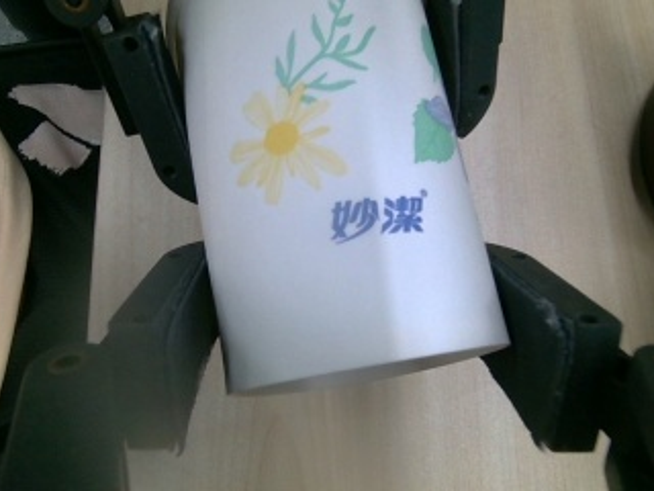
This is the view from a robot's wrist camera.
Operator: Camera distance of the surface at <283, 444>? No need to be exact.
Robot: ~6 inches
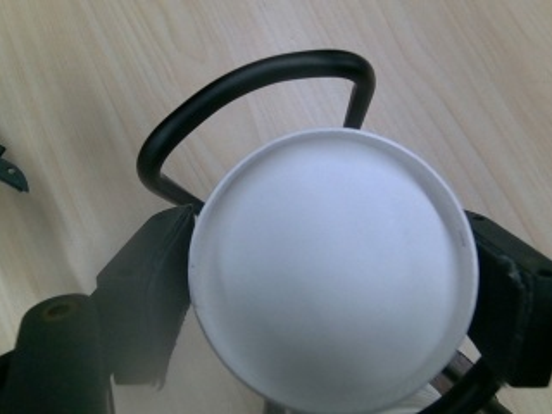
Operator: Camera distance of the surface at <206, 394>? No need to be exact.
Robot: ~8 inches
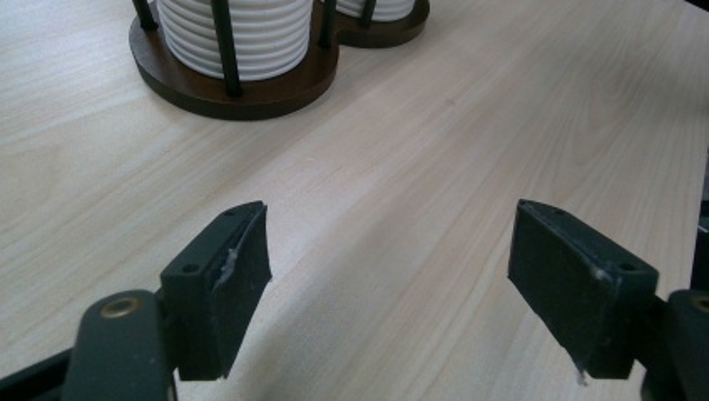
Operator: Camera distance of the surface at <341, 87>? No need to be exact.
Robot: ~8 inches
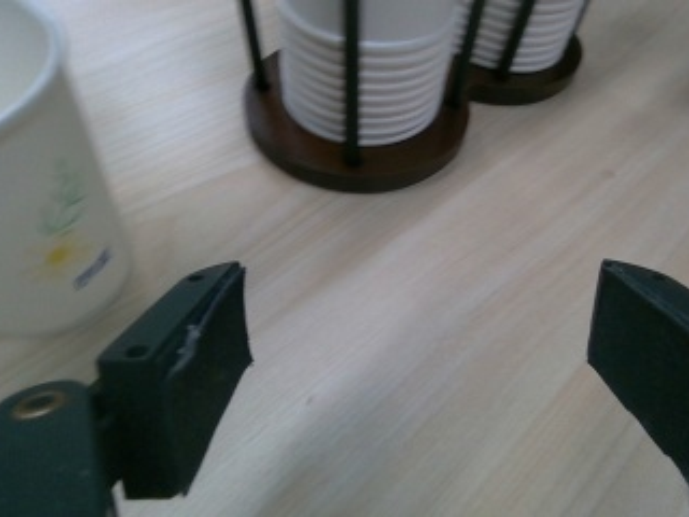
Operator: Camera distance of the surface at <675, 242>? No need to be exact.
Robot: ~8 inches
